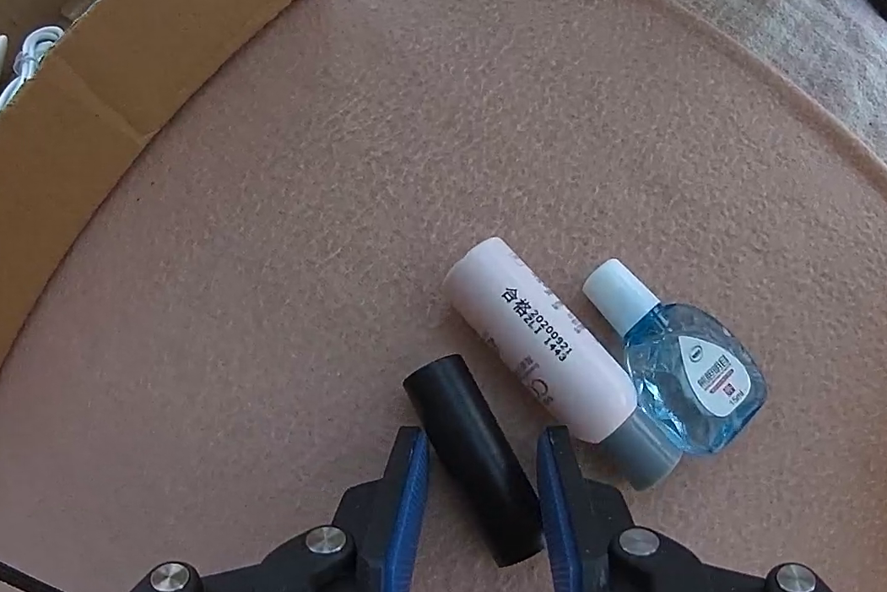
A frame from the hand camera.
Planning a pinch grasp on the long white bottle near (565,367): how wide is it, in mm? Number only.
20
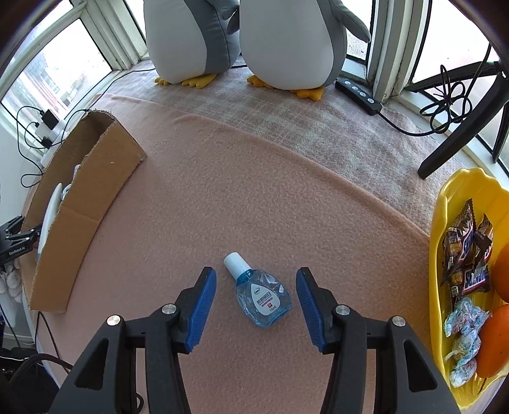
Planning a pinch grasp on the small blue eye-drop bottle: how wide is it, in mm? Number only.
27
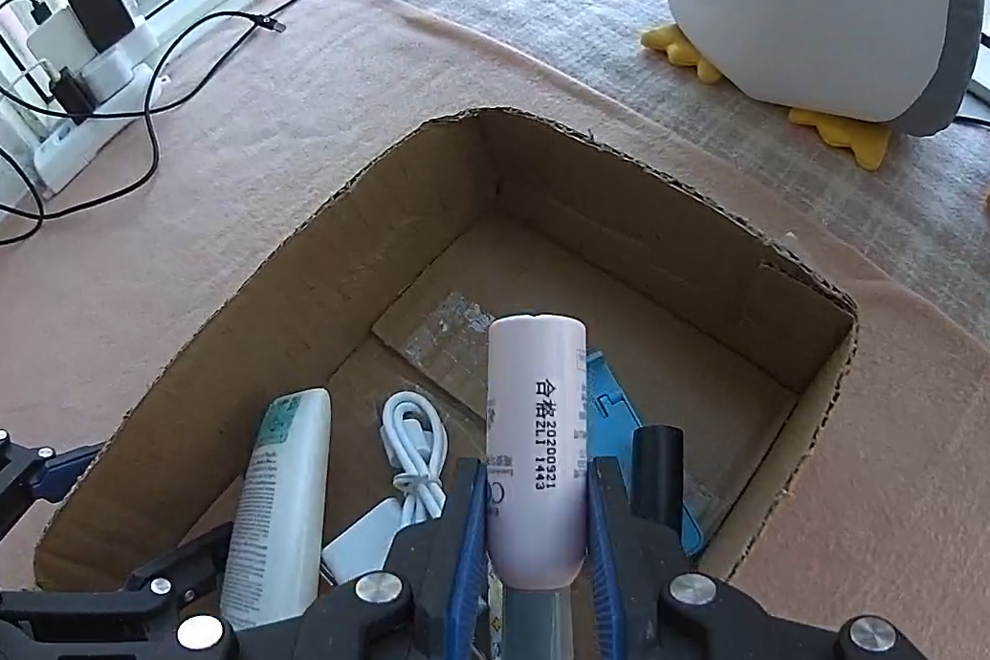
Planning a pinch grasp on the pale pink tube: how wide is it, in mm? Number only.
19
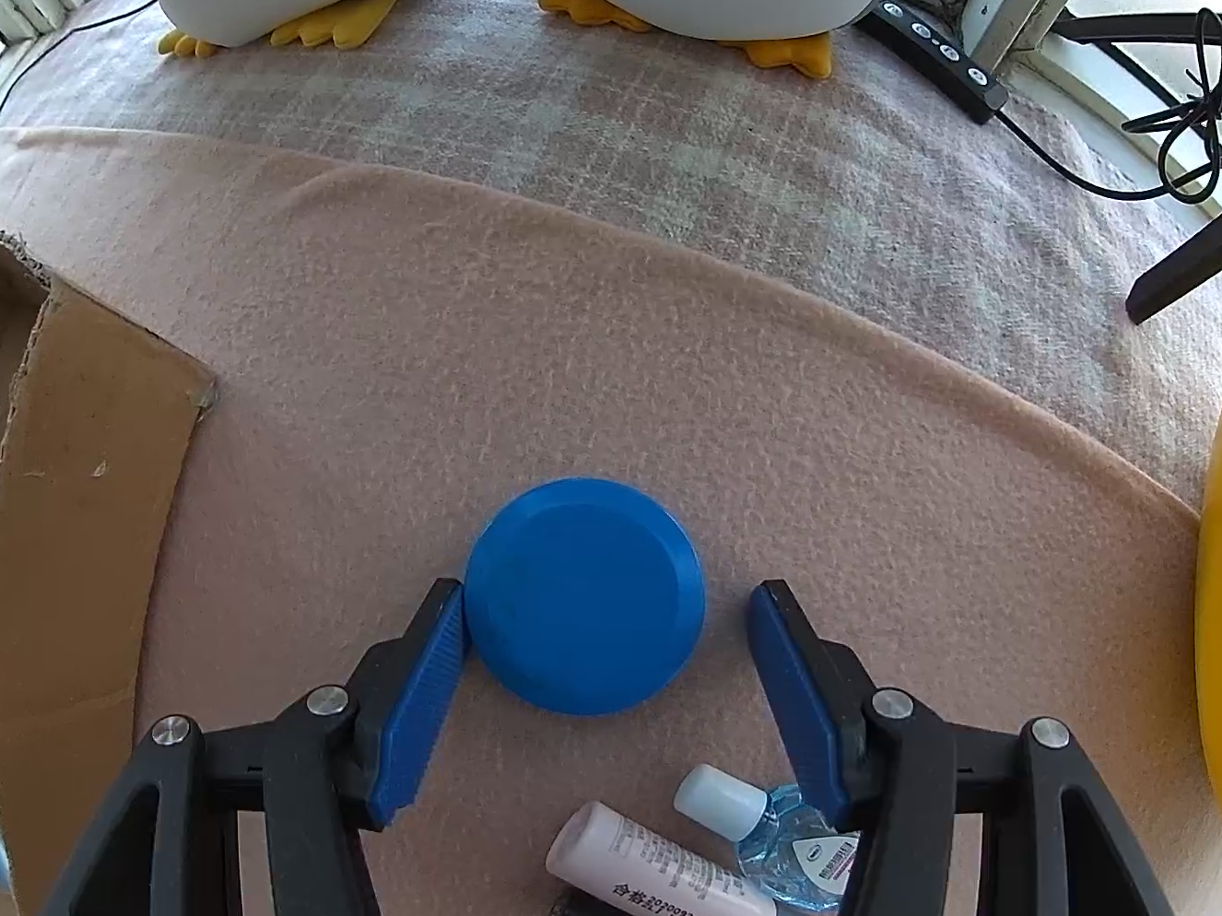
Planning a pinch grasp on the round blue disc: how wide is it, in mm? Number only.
48
